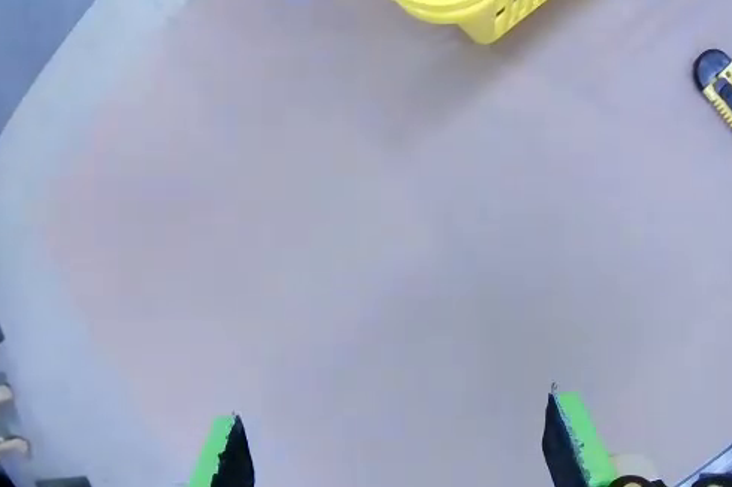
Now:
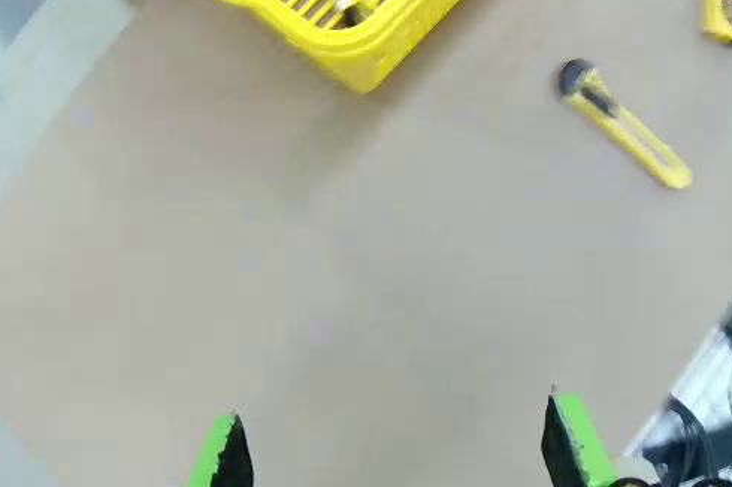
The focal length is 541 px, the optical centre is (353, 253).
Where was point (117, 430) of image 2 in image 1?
[182, 340]
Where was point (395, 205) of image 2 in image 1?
[496, 170]
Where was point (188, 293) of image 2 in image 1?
[273, 221]
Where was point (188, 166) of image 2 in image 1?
[291, 93]
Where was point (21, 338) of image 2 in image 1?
[107, 236]
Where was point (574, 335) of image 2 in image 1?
[653, 347]
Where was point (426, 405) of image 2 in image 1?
[485, 382]
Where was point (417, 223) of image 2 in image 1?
[515, 193]
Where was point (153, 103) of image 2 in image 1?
[264, 24]
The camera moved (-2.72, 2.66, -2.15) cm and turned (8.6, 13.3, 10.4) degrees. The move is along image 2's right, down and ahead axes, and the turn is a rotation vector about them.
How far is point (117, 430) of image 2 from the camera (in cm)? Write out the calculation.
Match in image 1: (182, 340)
Lens distortion: too large to triangulate
Estimated depth ≈ 44.1 cm
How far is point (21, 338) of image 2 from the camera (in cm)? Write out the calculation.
Match in image 1: (107, 236)
Lens distortion: too large to triangulate
Estimated depth ≈ 45.3 cm
